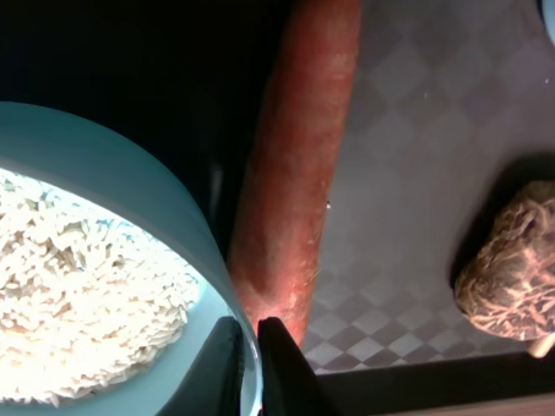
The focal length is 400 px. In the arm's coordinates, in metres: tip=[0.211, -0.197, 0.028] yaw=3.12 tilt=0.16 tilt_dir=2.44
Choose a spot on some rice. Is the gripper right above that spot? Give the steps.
Rice: pixel (23, 297)
Spot straight below the gripper: (239, 296)
Error right in the picture ≈ -0.060 m
Error up in the picture ≈ -0.004 m
Picture right, in the arm's axes = (cos(yaw), sin(yaw)) = (cos(3.12), sin(3.12)) = (-1.000, 0.022)
Picture up, in the arm's axes = (-sin(yaw), cos(yaw)) = (-0.022, -1.000)
Move = error right * picture right + error up * picture up = -0.060 * (-1.000, 0.022) + (-0.004) * (-0.022, -1.000) = (0.060, 0.003) m
Goal = tip + move = (0.211, -0.197) + (0.060, 0.003) = (0.271, -0.194) m
Length of the move = sqrt(0.060^2 + 0.003^2) = 0.060 m
Lined up (within 0.02 m)? 0.060 >= 0.02, so no
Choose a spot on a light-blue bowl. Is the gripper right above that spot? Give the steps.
Light-blue bowl: pixel (30, 140)
Spot straight below the gripper: (239, 296)
Error right in the picture ≈ -0.041 m
Error up in the picture ≈ 0.047 m
Picture right, in the arm's axes = (cos(yaw), sin(yaw)) = (cos(3.12), sin(3.12)) = (-1.000, 0.022)
Picture up, in the arm's axes = (-sin(yaw), cos(yaw)) = (-0.022, -1.000)
Move = error right * picture right + error up * picture up = -0.041 * (-1.000, 0.022) + 0.047 * (-0.022, -1.000) = (0.040, -0.048) m
Goal = tip + move = (0.211, -0.197) + (0.040, -0.048) = (0.251, -0.245) m
Length of the move = sqrt(0.040^2 + (-0.048)^2) = 0.062 m
Lined up (within 0.02 m)? 0.062 >= 0.02, so no
